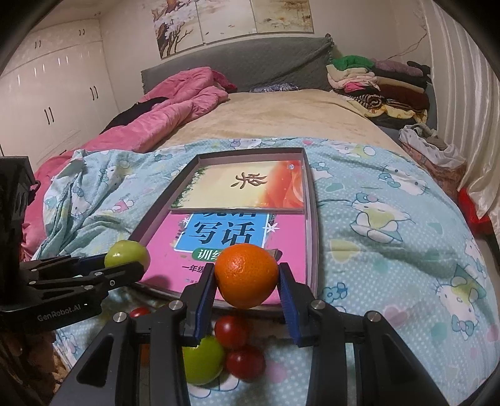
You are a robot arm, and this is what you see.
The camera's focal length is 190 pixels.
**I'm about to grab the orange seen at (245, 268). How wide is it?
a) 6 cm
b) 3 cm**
b

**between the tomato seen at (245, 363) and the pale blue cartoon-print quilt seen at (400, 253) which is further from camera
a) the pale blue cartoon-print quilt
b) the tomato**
a

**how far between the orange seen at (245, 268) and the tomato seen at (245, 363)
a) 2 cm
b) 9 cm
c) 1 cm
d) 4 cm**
b

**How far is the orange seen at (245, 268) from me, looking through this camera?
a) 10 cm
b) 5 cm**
a

